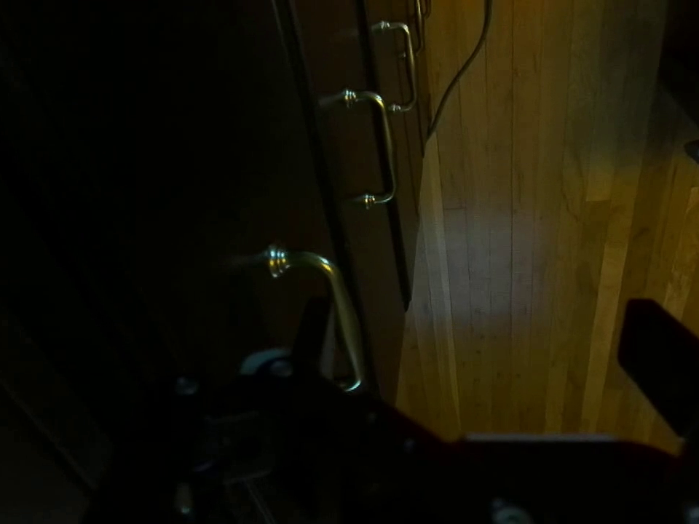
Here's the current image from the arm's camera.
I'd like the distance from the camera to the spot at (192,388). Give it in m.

0.108

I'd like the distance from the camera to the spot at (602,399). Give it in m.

1.862

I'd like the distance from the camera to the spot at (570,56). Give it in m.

1.186

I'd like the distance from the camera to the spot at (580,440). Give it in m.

0.096

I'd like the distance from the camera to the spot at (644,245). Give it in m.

1.454

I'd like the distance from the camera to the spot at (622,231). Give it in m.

1.434

